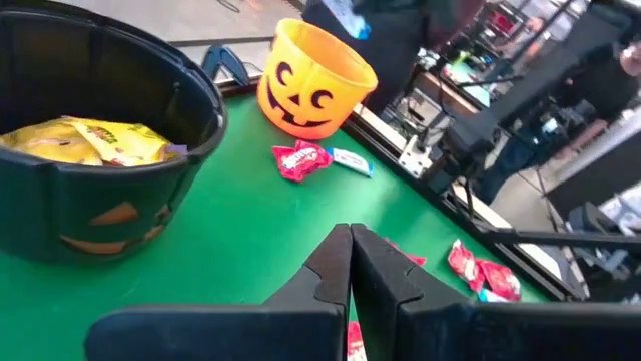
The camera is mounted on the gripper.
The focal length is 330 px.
**Which one is closer to the lens, the surface at [160, 251] or the surface at [578, 51], in this image?**
the surface at [160, 251]

**Checking: how far is the surface at [202, 169] from my camera right now? I need it in inches.**
approximately 15.3 in

**The surface at [596, 220]: less than 200 in from camera?**
yes

**I'd like to know which is nearer the camera: the surface at [324, 116] or the surface at [328, 238].**
the surface at [328, 238]

